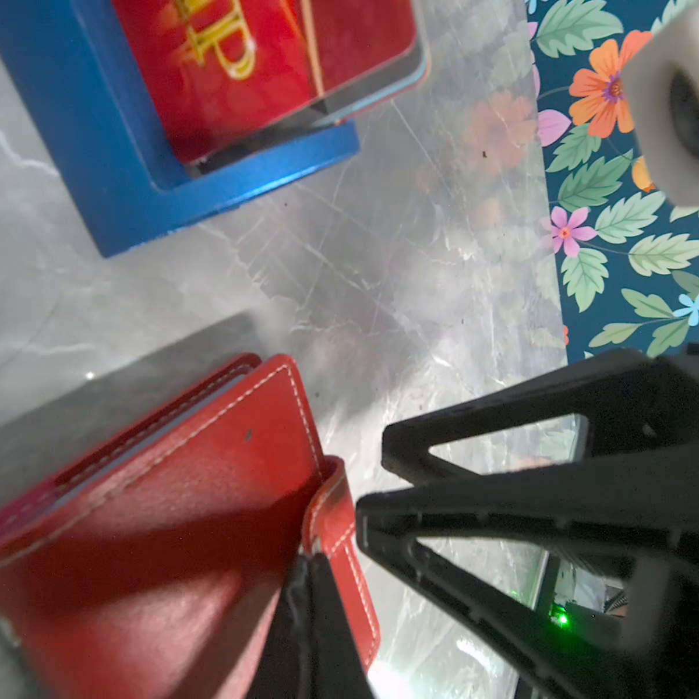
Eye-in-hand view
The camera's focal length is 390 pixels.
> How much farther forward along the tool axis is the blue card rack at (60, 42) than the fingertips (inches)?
0.8 inches more.
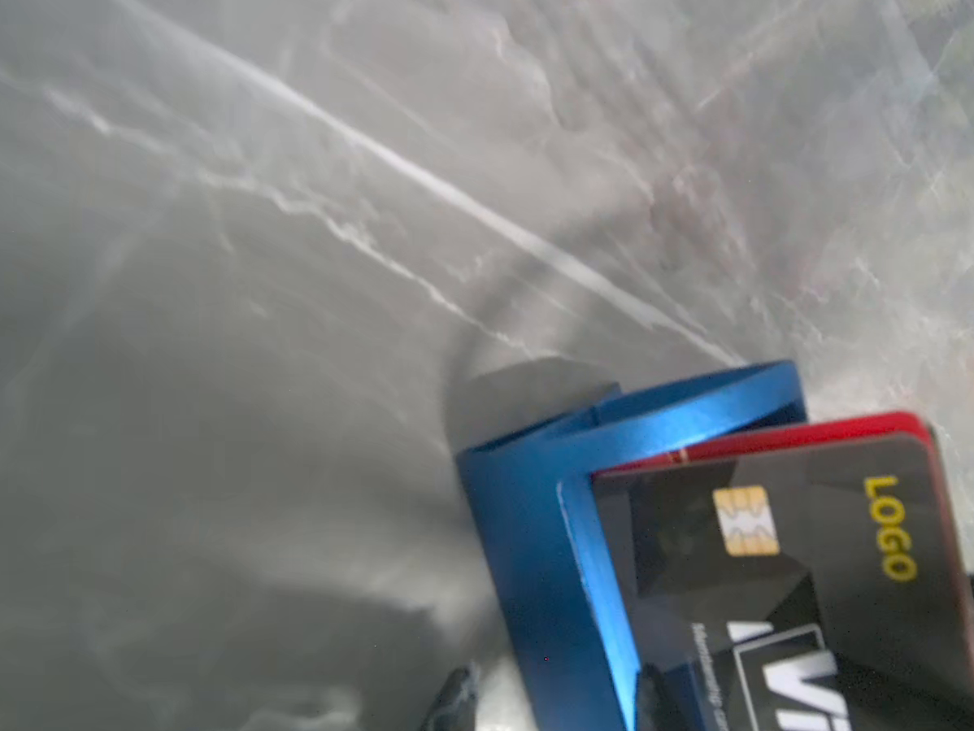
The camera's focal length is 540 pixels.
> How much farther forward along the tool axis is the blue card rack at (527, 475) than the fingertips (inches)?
0.5 inches more.
